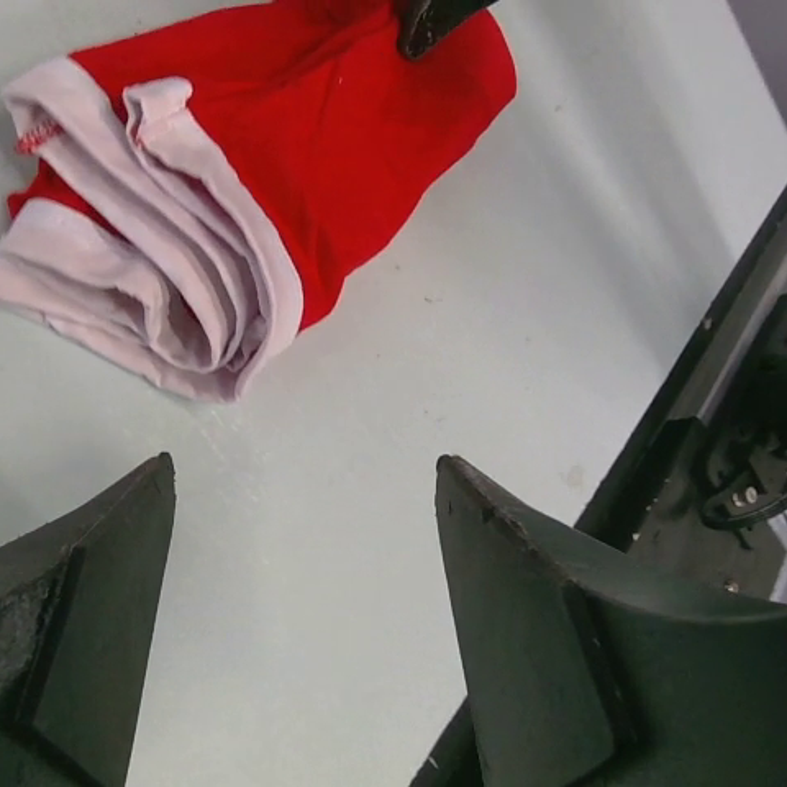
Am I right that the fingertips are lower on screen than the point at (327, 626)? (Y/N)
N
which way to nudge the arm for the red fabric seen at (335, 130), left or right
right
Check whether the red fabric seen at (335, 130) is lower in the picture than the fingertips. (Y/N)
N
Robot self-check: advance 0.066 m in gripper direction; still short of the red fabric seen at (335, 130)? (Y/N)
Y
